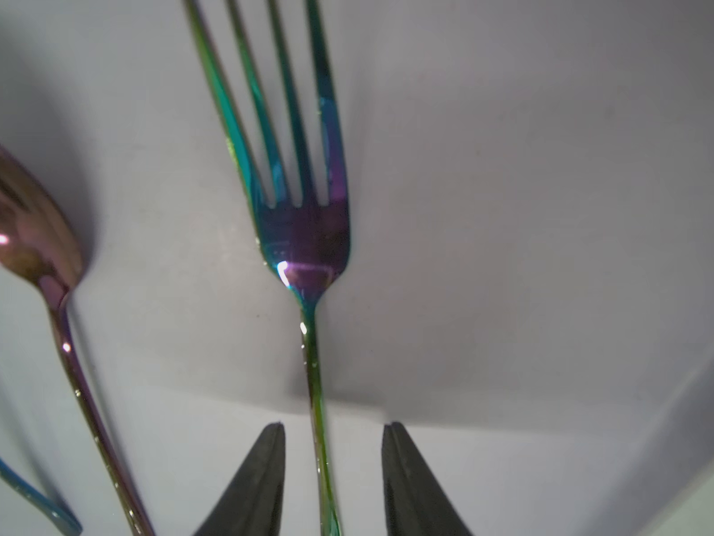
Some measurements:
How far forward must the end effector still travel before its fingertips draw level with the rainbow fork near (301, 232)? Close to 7 millimetres.
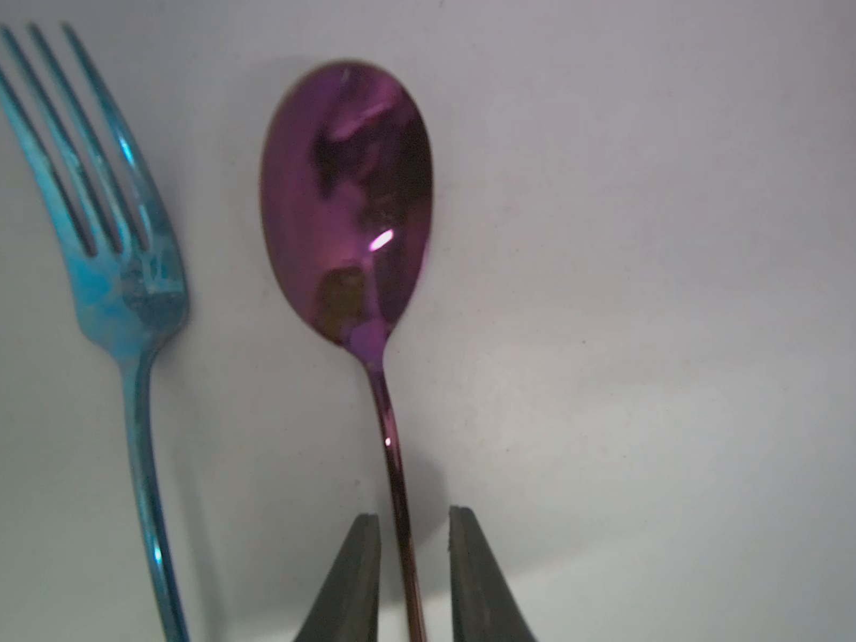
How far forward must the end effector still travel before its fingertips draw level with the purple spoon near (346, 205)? Close to 9 millimetres.
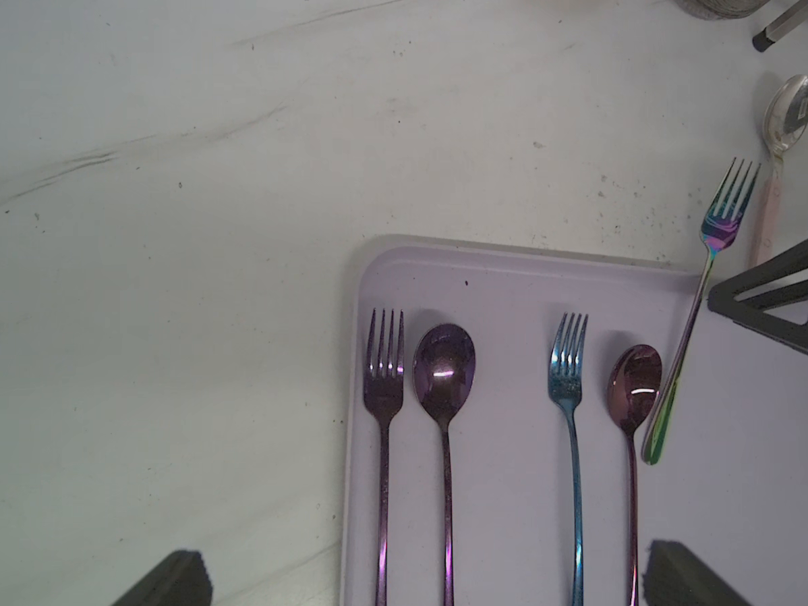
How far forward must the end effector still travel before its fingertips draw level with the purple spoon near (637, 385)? Close to 181 millimetres.
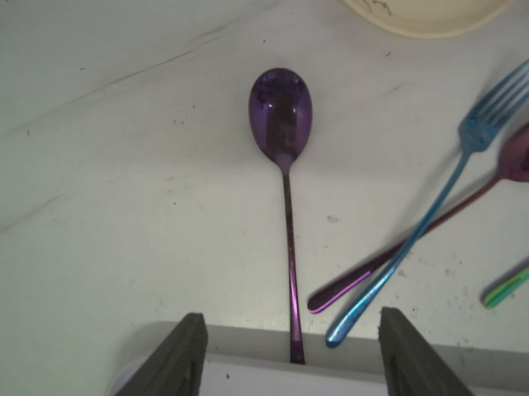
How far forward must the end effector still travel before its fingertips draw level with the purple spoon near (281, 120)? Close to 91 millimetres.
